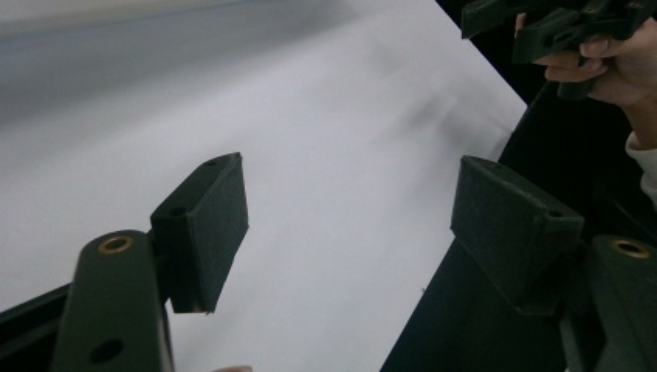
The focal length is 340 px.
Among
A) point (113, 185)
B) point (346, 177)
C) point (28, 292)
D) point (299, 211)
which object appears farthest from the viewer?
point (346, 177)

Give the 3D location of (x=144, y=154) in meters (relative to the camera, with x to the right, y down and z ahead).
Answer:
(-0.103, -0.018, 0.189)

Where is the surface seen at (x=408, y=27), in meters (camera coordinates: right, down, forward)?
(0.102, -0.204, 0.430)

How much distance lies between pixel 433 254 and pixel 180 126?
20.9 centimetres

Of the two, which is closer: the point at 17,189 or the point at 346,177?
the point at 17,189

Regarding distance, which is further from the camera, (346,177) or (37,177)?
(346,177)

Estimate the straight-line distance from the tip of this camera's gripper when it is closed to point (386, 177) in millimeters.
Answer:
183

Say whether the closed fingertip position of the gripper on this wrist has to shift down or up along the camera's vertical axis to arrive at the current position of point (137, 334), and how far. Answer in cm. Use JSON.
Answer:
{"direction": "down", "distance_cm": 2.7}

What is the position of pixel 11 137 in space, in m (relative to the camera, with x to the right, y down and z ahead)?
(-0.151, -0.023, 0.159)

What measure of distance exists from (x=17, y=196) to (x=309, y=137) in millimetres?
171

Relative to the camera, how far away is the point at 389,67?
365mm

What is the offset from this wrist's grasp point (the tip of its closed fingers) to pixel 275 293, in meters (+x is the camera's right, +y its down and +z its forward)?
(-0.035, 0.066, 0.084)

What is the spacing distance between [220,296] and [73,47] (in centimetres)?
16.7

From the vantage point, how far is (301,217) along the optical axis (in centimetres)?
22.4

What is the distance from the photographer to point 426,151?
1.088ft

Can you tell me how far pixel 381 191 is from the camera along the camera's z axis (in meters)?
0.27

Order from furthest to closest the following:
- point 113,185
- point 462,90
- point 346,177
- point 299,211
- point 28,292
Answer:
point 462,90
point 346,177
point 299,211
point 113,185
point 28,292

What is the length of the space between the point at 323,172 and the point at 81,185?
146 millimetres

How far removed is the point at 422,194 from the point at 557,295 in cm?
22.2

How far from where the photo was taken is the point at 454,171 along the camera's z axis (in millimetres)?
341

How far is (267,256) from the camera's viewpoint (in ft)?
0.65

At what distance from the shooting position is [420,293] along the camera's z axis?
0.25 metres

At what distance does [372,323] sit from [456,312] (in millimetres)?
80

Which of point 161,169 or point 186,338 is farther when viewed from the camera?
point 161,169

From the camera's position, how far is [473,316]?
26.3cm

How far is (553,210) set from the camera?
7.4cm

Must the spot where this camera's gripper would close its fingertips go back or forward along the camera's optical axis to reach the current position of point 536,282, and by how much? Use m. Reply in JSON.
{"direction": "back", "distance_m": 0.029}
